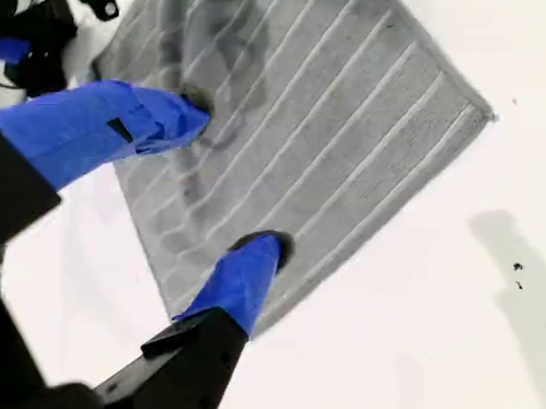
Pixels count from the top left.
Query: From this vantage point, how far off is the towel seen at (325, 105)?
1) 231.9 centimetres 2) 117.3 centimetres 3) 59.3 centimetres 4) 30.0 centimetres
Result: 4)
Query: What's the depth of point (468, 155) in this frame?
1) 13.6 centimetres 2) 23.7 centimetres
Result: 2)
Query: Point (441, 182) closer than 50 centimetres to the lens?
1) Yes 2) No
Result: 1)
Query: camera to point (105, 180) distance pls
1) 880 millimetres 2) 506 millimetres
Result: 2)
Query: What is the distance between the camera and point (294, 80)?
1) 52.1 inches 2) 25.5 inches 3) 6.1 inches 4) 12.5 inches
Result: 4)
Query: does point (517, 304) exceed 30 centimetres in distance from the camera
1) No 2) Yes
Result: 1)
